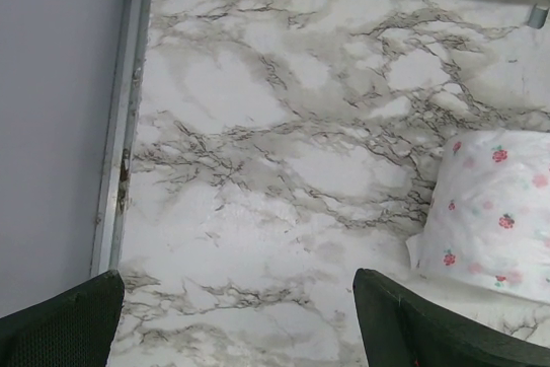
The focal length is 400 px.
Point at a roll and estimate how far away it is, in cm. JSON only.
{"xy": [500, 233], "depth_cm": 27.2}
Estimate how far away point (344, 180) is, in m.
0.38
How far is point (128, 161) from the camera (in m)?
0.39
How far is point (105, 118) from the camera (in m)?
0.41
